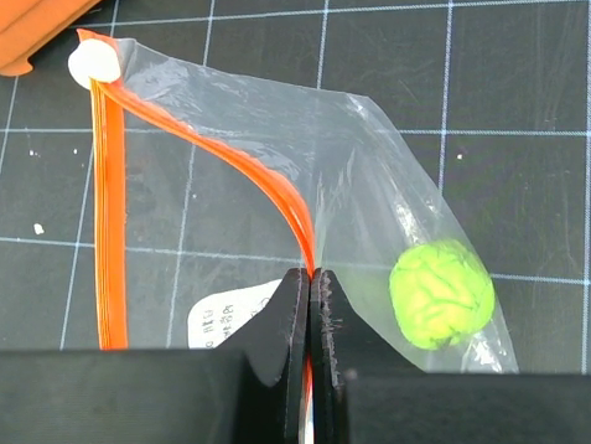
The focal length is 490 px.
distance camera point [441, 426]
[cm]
approx. 3.1 cm

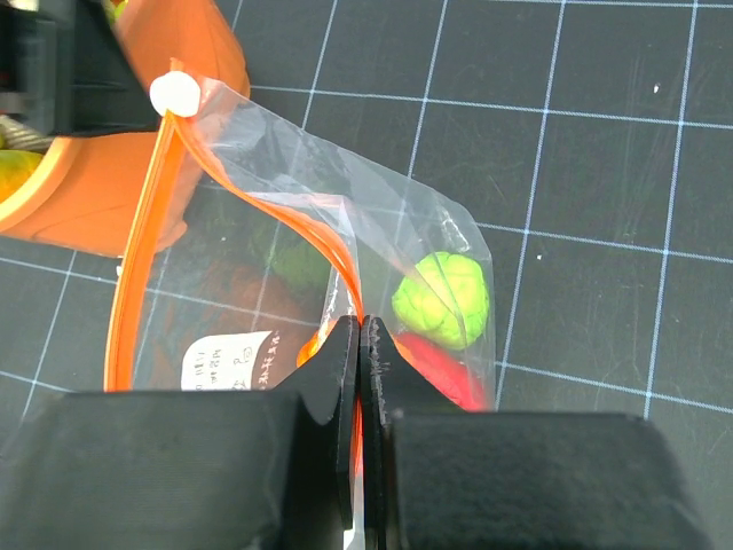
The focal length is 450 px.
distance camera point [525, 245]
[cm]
approx. 36.4 cm

